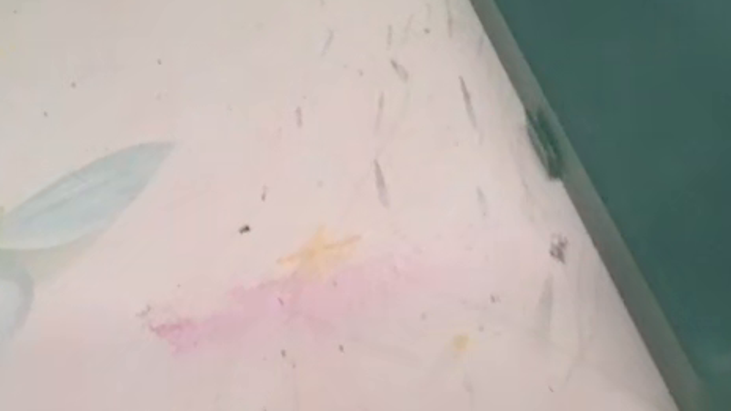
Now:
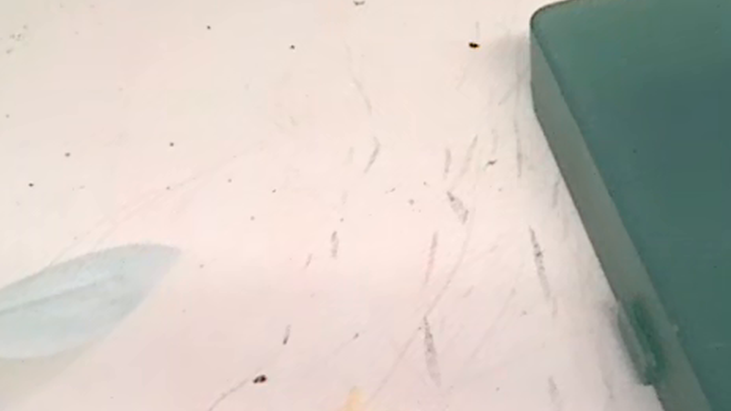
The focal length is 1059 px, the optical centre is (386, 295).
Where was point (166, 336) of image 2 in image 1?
[167, 209]
